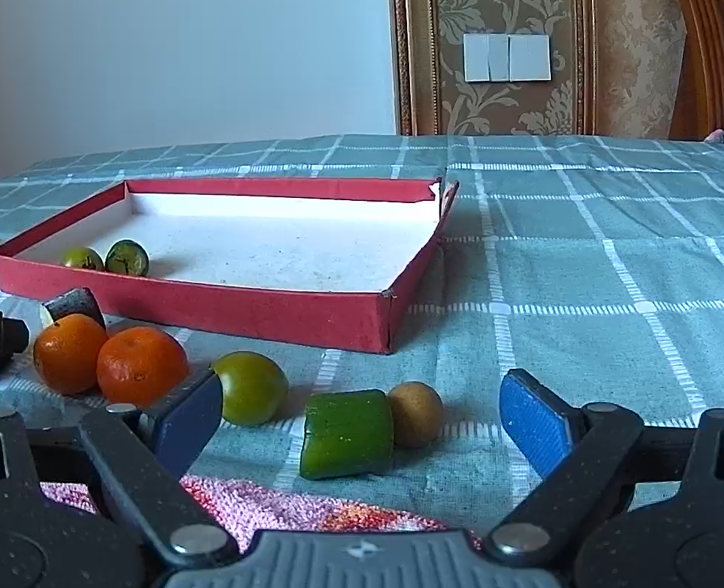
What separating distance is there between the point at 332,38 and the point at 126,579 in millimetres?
1006

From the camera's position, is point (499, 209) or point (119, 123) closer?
point (499, 209)

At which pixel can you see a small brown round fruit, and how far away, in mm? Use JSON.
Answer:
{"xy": [415, 413], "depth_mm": 210}

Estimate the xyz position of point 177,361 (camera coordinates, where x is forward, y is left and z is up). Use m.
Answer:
(0.245, 0.085, -0.032)

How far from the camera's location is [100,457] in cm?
7.4

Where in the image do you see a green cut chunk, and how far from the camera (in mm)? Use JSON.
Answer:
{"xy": [347, 433], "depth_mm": 194}

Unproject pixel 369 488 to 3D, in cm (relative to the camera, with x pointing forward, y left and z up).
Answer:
(19.9, -0.3, -7.4)

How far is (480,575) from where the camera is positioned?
2.09 inches

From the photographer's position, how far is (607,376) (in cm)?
24.9

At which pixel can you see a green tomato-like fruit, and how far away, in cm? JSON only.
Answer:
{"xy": [250, 387], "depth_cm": 22.5}

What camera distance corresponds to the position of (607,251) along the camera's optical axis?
374mm

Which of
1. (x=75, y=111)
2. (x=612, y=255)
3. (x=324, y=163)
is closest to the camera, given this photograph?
(x=612, y=255)

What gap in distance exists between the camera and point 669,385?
0.772ft

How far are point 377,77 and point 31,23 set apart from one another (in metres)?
0.718

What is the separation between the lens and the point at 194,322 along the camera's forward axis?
306 millimetres

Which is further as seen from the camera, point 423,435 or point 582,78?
point 582,78

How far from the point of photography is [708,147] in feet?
2.128

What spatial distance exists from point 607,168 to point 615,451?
22.36 inches

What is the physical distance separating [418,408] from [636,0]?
1.135 m

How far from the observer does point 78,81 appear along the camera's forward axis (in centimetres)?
92.3
